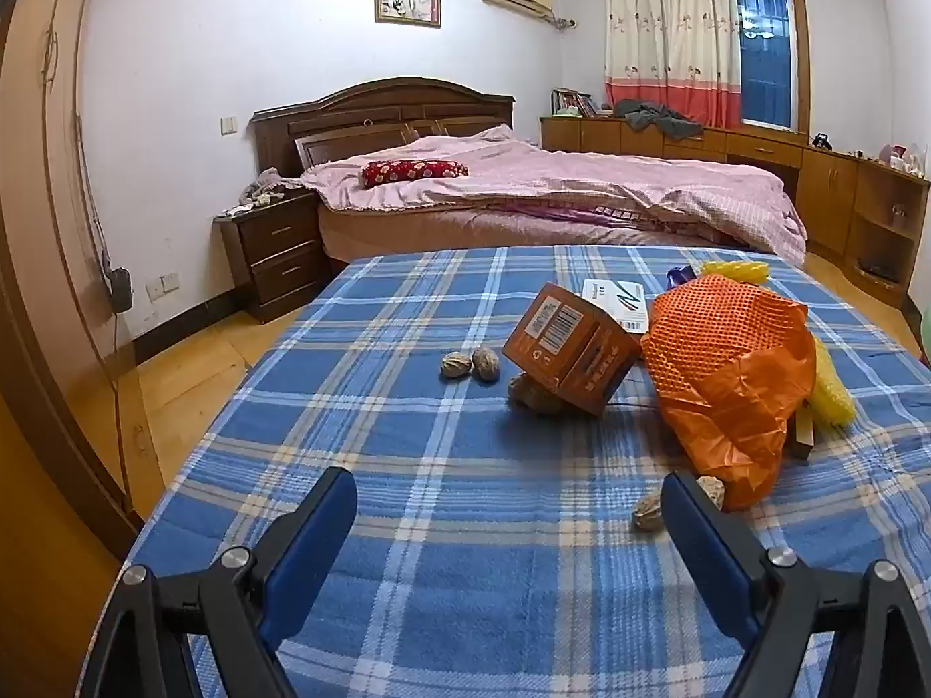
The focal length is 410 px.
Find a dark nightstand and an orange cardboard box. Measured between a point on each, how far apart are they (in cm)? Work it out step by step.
Dark nightstand: pixel (280, 265), depth ≈ 159.4 cm
Orange cardboard box: pixel (569, 343), depth ≈ 19.1 cm
Gap across the image ≈ 113.0 cm
Depth gap = 159.4 - 19.1 = 140.3 cm
Distance = √(gap across the image² + depth gap²) = √(113.0² + 140.3²) = 180.1 cm
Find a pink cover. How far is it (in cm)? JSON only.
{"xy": [640, 193], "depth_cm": 94.1}
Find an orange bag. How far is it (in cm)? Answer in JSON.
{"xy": [728, 349], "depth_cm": 17.5}
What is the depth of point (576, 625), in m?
0.119
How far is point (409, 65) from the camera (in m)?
2.102
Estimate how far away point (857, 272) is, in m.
1.855
